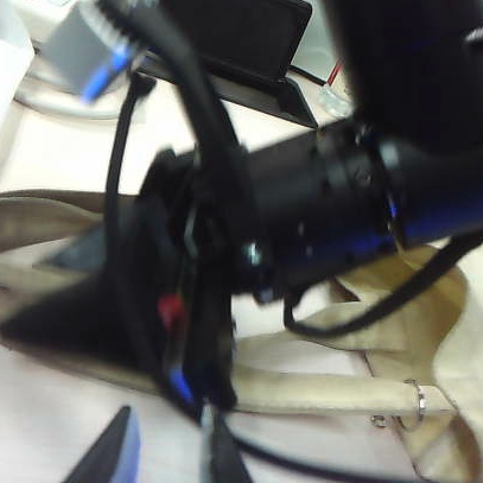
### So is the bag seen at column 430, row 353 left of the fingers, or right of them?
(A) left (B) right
(B) right

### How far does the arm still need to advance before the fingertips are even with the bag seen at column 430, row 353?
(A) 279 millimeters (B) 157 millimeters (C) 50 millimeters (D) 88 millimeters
(B) 157 millimeters

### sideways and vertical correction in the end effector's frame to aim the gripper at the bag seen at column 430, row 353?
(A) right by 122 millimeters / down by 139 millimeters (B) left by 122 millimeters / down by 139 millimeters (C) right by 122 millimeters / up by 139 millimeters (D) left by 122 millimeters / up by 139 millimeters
(A) right by 122 millimeters / down by 139 millimeters

